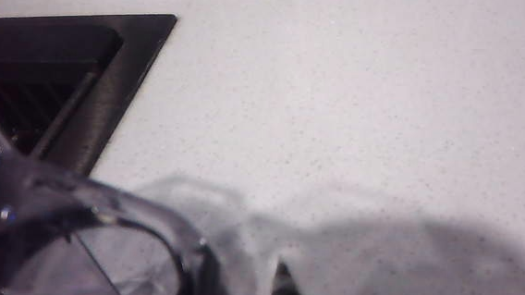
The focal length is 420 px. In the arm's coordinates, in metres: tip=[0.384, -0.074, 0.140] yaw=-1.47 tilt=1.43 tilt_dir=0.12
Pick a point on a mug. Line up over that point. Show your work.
Mug: at (91, 257)
Spot straight below the gripper: below the image
Error right in the image ≈ -0.073 m
Error up in the image ≈ 0.035 m
Image right, in the arm's axes = (cos(yaw), sin(yaw)) = (cos(-1.47), sin(-1.47)) = (0.101, -0.995)
Image up, in the arm's axes = (-sin(yaw), cos(yaw)) = (0.995, 0.101)
Move = error right × image right + error up × image up = -0.073 × (0.101, -0.995) + 0.035 × (0.995, 0.101) = (0.027, 0.076) m
Target = tip + move = (0.384, -0.074) + (0.027, 0.076) = (0.411, 0.002) m
Length of the move = √(0.027² + 0.076²) = 0.081 m
Lined up before moving (within 0.02 m)? 0.081 ≥ 0.02, so no
